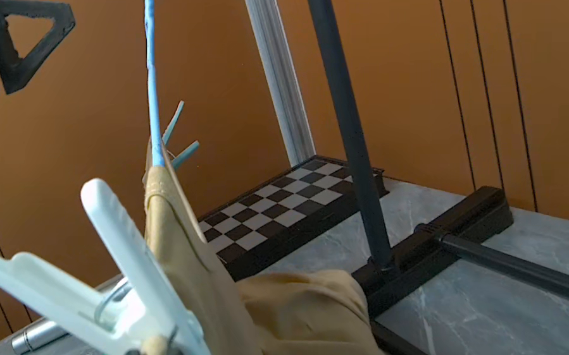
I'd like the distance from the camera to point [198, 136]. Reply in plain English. Maybe 82.5 cm.
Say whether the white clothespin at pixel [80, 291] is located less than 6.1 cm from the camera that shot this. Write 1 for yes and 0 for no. 0
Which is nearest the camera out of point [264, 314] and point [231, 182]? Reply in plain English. The closer one is point [264, 314].
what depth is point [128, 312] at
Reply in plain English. 10.2 cm.
